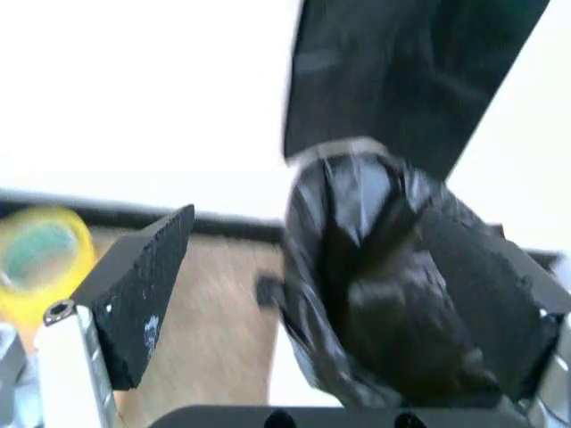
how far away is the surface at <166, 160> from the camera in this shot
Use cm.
46.8
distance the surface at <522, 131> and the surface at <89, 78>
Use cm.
69.0
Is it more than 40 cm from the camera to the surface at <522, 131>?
Yes.
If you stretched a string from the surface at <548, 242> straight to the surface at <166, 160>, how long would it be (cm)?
81.7
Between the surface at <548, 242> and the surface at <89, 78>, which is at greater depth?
surface at <548, 242>
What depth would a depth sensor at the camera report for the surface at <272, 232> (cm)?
57.0
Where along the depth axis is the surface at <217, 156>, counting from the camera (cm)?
47.4
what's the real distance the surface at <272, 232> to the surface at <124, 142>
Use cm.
28.1
